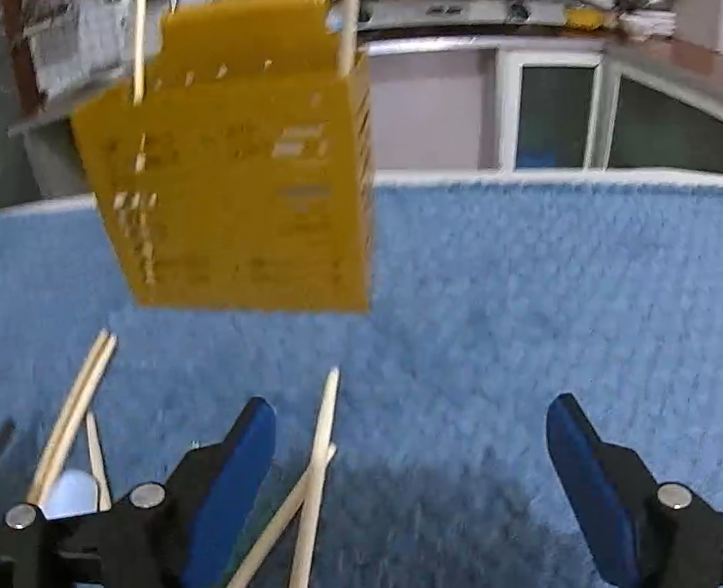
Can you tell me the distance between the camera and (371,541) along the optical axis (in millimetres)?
159

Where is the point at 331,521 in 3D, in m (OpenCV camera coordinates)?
(-0.013, 0.087, 0.167)

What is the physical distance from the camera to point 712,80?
0.707 meters

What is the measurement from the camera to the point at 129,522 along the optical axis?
0.068m

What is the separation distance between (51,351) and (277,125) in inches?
7.79

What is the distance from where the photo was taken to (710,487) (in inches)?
5.89

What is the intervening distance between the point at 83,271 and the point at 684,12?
1.856m

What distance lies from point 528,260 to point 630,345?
3.49 inches

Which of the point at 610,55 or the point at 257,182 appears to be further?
the point at 610,55

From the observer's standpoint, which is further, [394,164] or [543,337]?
[394,164]

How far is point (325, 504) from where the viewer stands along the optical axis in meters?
0.173

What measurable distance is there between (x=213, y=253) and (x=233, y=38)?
0.125 meters

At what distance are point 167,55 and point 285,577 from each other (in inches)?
11.01

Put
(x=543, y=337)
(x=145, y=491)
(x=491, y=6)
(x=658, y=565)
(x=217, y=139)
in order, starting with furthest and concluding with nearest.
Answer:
(x=491, y=6)
(x=543, y=337)
(x=217, y=139)
(x=145, y=491)
(x=658, y=565)

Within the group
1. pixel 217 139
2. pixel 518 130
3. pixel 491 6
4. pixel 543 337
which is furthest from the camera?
pixel 518 130

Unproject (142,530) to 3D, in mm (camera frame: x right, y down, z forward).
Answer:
(-38, 40, 67)

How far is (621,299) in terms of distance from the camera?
0.248 meters

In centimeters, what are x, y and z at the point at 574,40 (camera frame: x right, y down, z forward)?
(53.0, -64.5, 99.4)

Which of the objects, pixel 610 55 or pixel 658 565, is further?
pixel 610 55

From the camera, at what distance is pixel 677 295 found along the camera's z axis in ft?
0.804

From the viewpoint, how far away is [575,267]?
276mm

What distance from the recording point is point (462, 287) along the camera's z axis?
0.269 meters

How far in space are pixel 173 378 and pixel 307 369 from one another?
71 mm
